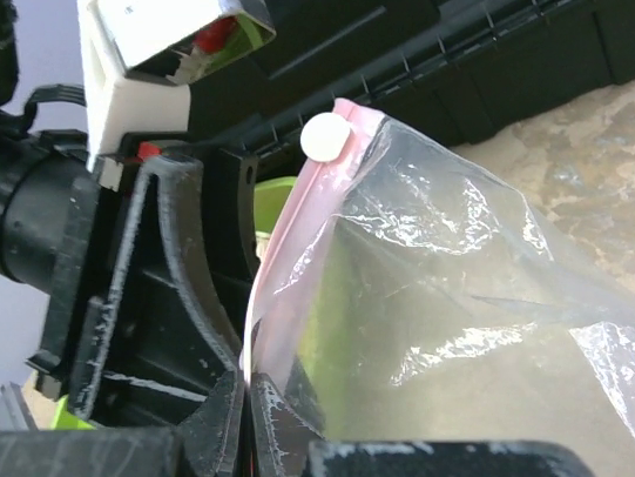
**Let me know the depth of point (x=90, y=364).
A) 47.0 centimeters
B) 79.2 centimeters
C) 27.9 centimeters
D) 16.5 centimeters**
D

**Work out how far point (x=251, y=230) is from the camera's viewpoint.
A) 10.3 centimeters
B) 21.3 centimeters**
B

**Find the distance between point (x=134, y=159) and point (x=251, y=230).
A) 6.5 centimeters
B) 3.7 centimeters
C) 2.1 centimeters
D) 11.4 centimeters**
A

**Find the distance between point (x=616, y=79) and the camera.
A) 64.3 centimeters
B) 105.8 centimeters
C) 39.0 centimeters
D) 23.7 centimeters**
C

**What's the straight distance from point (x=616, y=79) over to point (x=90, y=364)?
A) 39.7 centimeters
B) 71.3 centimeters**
A

